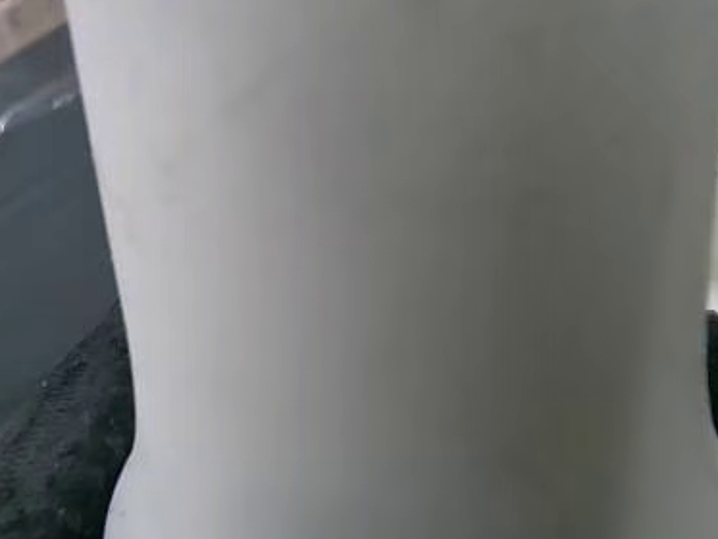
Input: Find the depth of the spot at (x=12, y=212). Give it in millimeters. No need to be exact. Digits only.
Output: 458
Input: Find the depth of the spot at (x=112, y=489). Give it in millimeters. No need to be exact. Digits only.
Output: 63
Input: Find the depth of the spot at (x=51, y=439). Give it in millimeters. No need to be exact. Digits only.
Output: 64
